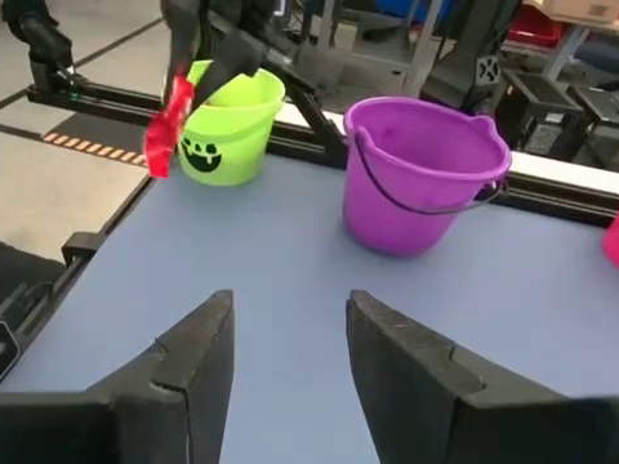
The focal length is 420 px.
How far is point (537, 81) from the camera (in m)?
2.019
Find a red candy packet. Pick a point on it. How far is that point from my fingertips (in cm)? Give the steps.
Where the fingertips would meet: pixel (294, 305), depth ≈ 10.9 cm
Red candy packet: pixel (164, 130), depth ≈ 28.5 cm
Ahead = object depth - fingertip depth = 28.5 - 10.9 = 17.6 cm
Right of the fingertips ≈ -7.2 cm
Down from the fingertips ≈ -8.9 cm
Straight-line distance = √(ahead² + right² + down²) = √(17.6² + (-7.2)² + (-8.9)²) = 21.0 cm
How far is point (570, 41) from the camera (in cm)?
241.4
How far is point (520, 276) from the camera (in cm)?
47.1
